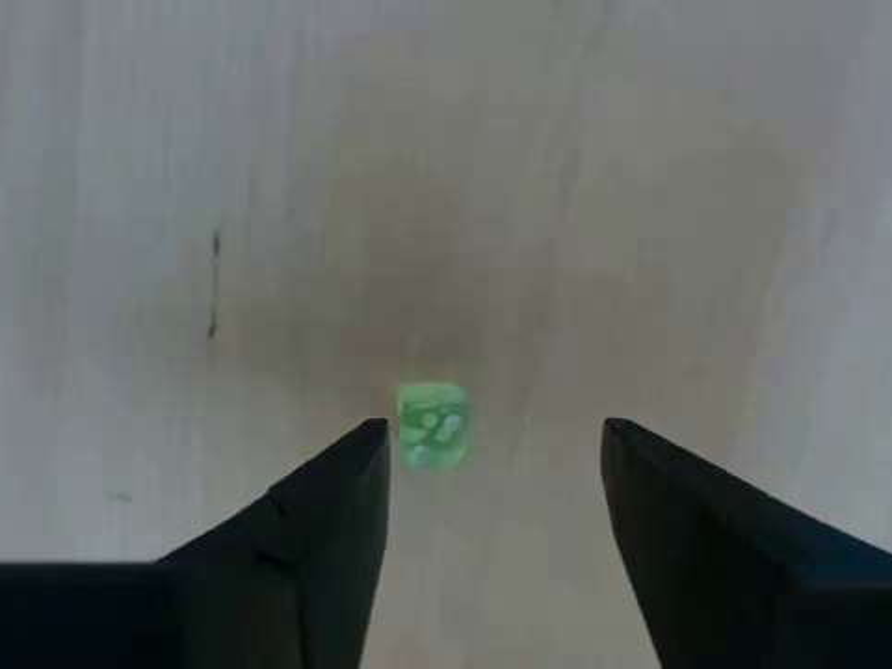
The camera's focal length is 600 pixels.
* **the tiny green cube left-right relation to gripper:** left
